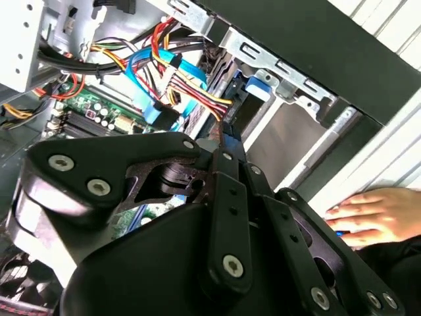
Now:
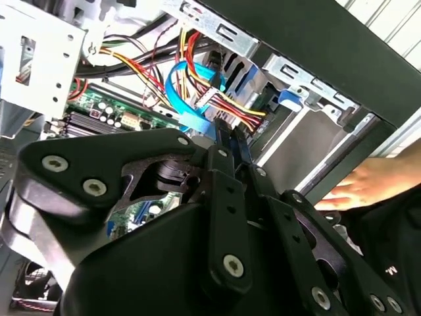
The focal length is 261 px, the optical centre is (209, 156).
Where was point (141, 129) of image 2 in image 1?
[133, 133]
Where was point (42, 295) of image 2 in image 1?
[14, 298]
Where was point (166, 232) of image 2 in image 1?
on the gripper
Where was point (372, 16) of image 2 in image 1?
[376, 29]
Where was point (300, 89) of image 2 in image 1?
[268, 75]
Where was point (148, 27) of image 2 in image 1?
[145, 34]
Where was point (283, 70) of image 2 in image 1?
[242, 49]
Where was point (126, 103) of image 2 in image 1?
[121, 106]
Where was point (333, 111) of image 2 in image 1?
[309, 104]
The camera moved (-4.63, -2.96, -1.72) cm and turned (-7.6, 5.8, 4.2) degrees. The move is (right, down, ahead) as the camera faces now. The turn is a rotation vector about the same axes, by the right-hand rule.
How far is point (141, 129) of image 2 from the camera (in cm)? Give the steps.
In image 1: (133, 133)
Lens distortion: small
Corrected for the turn = (133, 133) rotated by (7.6, -5.8, -4.2) degrees = (99, 103)
Disparity in x = 99 - 141 = -42 px
Pixels from centre = 99 - 209 = -110 px
Depth = (focal length * move right - pixels from centre * move ahead) / disparity = (261 * (-4.63) - (-110) * (-1.72)) / (-42) = (-1208.43 - 189.2) / (-42) = -1397.63 / (-42) = 33.3 cm
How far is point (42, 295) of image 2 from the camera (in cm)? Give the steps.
In image 1: (14, 298)
Lens distortion: small
Corrected for the turn = (14, 298) rotated by (7.6, -5.8, -4.2) degrees = (-5, 280)
Disparity in x = -5 - 42 = -47 px
Pixels from centre = -5 - 209 = -214 px
Depth = (focal length * move right - pixels from centre * move ahead) / disparity = (261 * (-4.63) - (-214) * (-1.72)) / (-47) = (-1208.43 - 368.08) / (-47) = -1576.51 / (-47) = 33.5 cm
